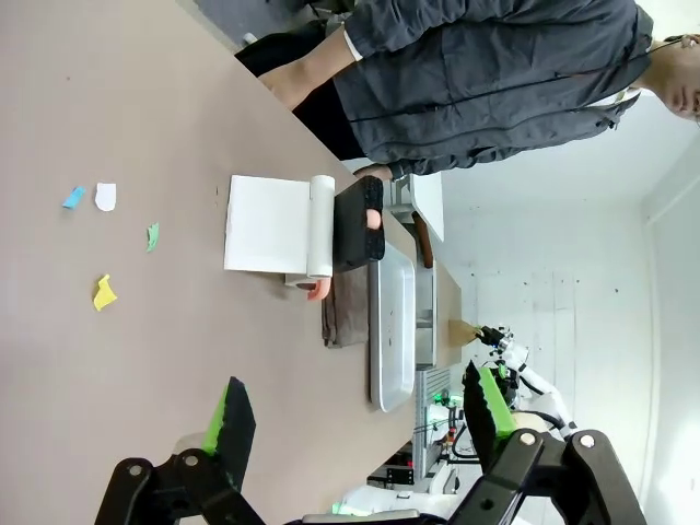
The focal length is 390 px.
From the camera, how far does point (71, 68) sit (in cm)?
20.7

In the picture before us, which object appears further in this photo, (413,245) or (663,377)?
(663,377)

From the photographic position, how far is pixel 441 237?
1737 millimetres

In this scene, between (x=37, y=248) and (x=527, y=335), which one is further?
(x=527, y=335)

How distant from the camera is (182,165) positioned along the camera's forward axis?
1.083 feet

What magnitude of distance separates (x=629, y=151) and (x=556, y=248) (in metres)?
1.280

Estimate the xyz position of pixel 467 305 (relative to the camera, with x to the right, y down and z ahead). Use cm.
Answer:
(111.4, 22.7, 389.3)

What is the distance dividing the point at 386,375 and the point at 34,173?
78.5 cm

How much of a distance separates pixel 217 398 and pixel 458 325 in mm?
2311

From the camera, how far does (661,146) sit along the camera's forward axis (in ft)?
7.864

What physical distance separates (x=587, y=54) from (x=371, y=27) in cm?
36.8

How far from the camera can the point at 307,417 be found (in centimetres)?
52.9

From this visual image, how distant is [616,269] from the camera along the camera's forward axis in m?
3.363

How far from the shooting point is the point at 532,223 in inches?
149.47

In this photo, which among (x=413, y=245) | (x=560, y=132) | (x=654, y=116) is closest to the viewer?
(x=560, y=132)

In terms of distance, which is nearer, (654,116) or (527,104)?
(527,104)

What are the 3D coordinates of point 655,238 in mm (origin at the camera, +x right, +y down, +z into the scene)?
(2920, -435, 3091)

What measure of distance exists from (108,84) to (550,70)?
2.128 feet

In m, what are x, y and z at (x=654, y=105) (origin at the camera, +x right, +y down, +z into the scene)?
(2.142, -1.283, 2.070)

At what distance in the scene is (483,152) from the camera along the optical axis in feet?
2.733

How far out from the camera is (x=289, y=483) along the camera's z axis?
0.470 meters

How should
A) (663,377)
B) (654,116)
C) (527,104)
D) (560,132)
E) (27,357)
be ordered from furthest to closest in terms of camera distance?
(663,377)
(654,116)
(560,132)
(527,104)
(27,357)

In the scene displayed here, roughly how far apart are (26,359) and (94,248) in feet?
0.315
